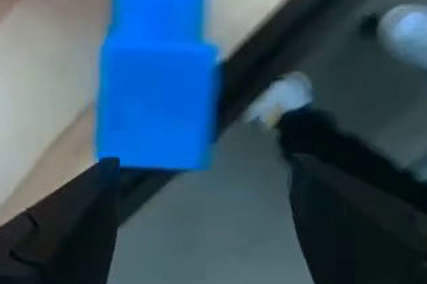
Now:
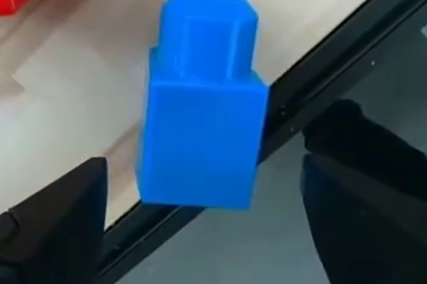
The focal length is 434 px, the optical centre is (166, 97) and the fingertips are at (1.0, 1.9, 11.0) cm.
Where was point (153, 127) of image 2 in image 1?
[110, 90]
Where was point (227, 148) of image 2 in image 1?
[179, 108]
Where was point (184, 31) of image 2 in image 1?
out of view
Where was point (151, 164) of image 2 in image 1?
[109, 126]
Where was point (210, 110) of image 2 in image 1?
[164, 71]
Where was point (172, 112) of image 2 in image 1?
[129, 74]
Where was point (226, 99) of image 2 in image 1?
[178, 60]
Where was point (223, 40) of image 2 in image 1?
[175, 4]
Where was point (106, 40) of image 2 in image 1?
[63, 15]
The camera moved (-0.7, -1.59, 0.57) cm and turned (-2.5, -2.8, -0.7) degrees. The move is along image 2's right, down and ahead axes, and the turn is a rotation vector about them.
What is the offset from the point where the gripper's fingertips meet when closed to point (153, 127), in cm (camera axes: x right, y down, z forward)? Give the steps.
In image 1: (110, 90)
Lens distortion: small
With the camera's turn undone = (110, 90) rotated by (2.5, 2.8, 0.7) degrees = (132, 71)
Disparity in y = 71 - 127 = -56 px
Pixels from centre = 71 - 97 = -26 px
Depth = (focal length * move down - pixels from centre * move ahead) / disparity = (434 * (-1.59) - (-26) * 0.57) / (-56) = (-690.06 - (-14.82)) / (-56) = -675.24 / (-56) = 12.1 cm
Right of the camera = (x - centre x) * depth / focal length = (153 - 166) * 12.1 / 434 = -0.4 cm
Down from the camera = (y - centre y) * depth / focal length = (127 - 97) * 12.1 / 434 = 0.8 cm
Offset = (right, down, depth) - fingertips = (-0.4, 0.8, 12.1) - (1.0, 1.9, 11.0) = (-1.4, -1.1, 1.1) cm
Between the fingers? maybe
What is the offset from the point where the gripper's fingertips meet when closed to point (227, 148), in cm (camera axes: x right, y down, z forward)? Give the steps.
In image 1: (179, 108)
Lens distortion: small
With the camera's turn undone = (179, 108) rotated by (2.5, 2.8, 0.7) degrees = (200, 89)
Disparity in y = 89 - 148 = -59 px
Pixels from centre = 89 - 97 = -8 px
Depth = (focal length * move down - pixels from centre * move ahead) / disparity = (434 * (-1.59) - (-8) * 0.57) / (-59) = (-690.06 - (-4.56)) / (-59) = -685.5 / (-59) = 11.6 cm
Right of the camera = (x - centre x) * depth / focal length = (227 - 166) * 11.6 / 434 = 1.6 cm
Down from the camera = (y - centre y) * depth / focal length = (148 - 97) * 11.6 / 434 = 1.4 cm
Offset = (right, down, depth) - fingertips = (1.6, 1.4, 11.6) - (1.0, 1.9, 11.0) = (0.6, -0.5, 0.6) cm
Between the fingers? maybe
